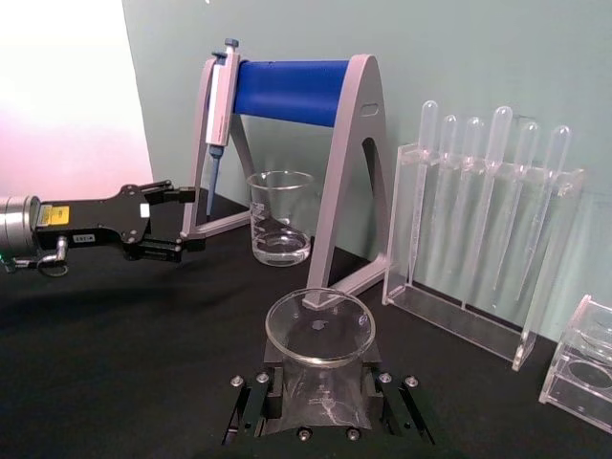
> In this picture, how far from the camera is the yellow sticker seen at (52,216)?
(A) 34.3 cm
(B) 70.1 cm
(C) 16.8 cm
(A)
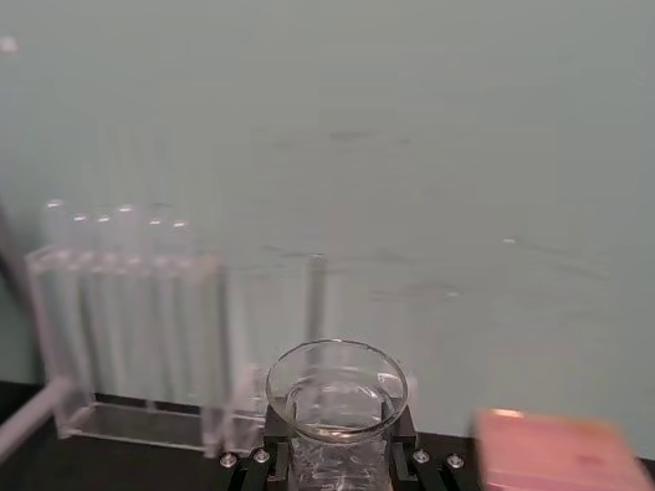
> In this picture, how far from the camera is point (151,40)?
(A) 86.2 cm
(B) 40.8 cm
(B)
